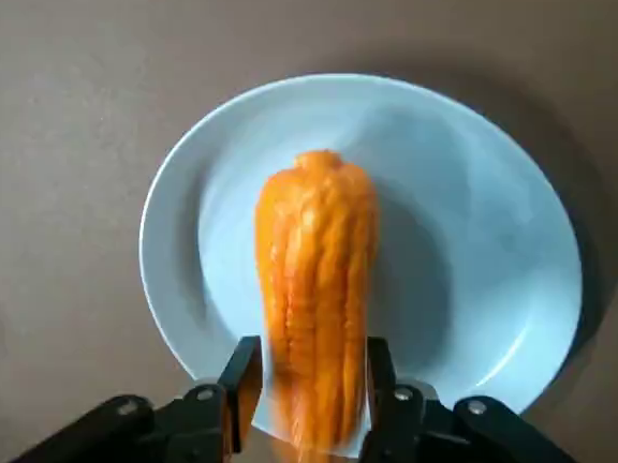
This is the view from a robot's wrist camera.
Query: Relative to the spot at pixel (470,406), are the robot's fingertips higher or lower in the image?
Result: In the image, the robot's fingertips appear higher than the spot at pixel (470,406).
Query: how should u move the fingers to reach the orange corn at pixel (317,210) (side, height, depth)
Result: In the tool frame, the orange corn is offset from the fingertips by 0.1 inches to the right, 2.2 inches up and 0.7 inches back.
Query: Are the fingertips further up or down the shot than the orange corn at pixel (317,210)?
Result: The fingertips are further down in the shot.
